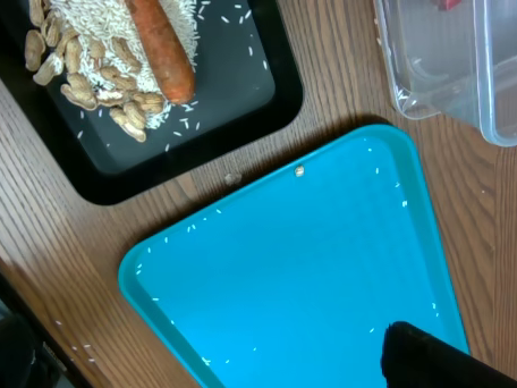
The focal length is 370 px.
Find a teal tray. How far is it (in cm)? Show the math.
Pixel: (321, 272)
Edges: (185, 367), (439, 233)
Span in the image = sqrt((439 - 185)^2 + (367 - 233)^2) = 287 px
Real span: about 30.9 cm
Distance = focal length * real span / span in the image = 370 * 30.9 / 287 = 39.8 cm
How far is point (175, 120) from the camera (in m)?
0.301
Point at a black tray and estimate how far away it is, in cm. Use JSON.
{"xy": [219, 125], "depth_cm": 30.8}
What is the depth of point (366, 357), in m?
0.461
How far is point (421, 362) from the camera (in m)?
0.079
